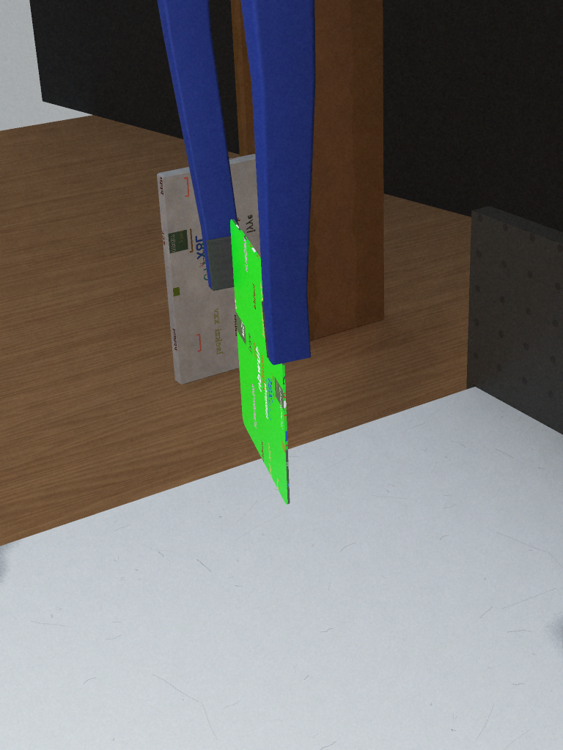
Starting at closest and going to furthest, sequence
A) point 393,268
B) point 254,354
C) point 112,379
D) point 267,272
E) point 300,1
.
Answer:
point 300,1
point 267,272
point 254,354
point 112,379
point 393,268

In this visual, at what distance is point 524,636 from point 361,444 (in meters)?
0.272

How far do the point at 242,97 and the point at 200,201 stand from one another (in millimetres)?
2190

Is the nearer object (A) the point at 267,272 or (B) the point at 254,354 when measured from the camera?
(A) the point at 267,272

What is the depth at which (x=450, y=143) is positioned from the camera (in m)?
3.629

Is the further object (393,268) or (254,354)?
(393,268)

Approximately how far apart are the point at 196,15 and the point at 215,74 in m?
0.021

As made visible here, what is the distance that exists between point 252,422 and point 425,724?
1.067 feet

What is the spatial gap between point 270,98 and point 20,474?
6.919 ft

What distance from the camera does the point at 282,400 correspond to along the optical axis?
1.255ft

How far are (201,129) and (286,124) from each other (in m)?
0.101

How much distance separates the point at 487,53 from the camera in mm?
3413

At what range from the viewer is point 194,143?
411 millimetres

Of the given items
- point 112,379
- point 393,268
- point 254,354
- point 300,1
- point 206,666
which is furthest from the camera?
point 393,268

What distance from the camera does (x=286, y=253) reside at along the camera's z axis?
0.342 m

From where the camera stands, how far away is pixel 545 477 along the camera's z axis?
0.926 m

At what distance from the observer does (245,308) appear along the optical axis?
1.332 ft

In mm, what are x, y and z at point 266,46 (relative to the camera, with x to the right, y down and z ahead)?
(-4, -84, 302)

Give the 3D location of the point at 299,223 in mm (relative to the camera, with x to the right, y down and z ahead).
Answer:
(5, -43, 337)

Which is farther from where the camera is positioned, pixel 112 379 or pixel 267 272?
pixel 112 379

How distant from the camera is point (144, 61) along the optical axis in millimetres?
4710

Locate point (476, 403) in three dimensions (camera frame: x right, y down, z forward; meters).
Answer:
(0.172, 0.025, 1.044)

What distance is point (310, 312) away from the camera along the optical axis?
2.827 metres
